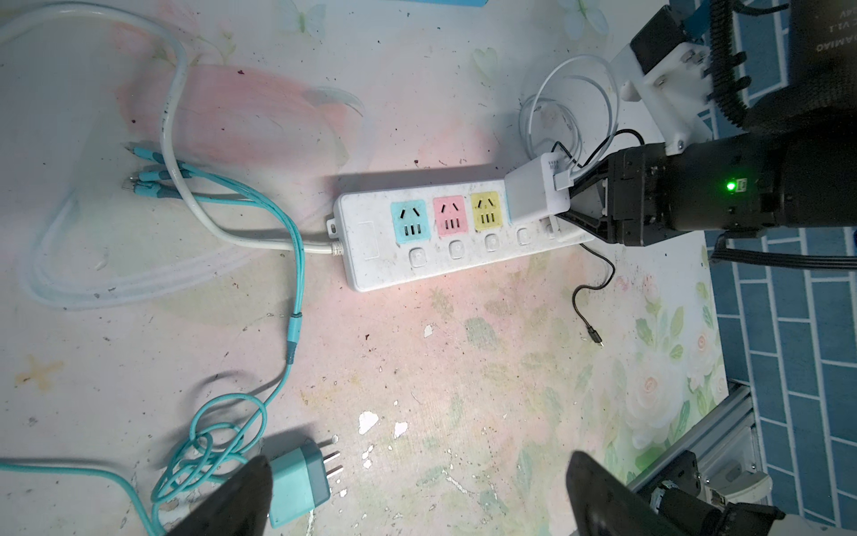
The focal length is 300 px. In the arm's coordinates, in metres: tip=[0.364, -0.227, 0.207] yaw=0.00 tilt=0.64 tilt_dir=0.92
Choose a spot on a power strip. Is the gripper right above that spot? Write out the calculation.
Power strip: at (409, 233)
Where the gripper would land: (332, 353)
Offset right in the image: about 0.060 m
Offset up in the image: about 0.098 m
Image right, in the arm's axes = (cos(yaw), sin(yaw)) = (cos(0.00), sin(0.00)) = (1.000, 0.000)
Image up, in the arm's axes = (-sin(yaw), cos(yaw)) = (0.000, 1.000)
Move = offset right * image right + offset up * image up = 0.060 * (1.000, 0.000) + 0.098 * (0.000, 1.000) = (0.060, 0.098) m
New position = tip + move = (0.364, -0.227) + (0.060, 0.098) = (0.424, -0.129) m
Length of the move = sqrt(0.060^2 + 0.098^2) = 0.115 m
Lined up (within 0.02 m)? 0.115 >= 0.02, so no
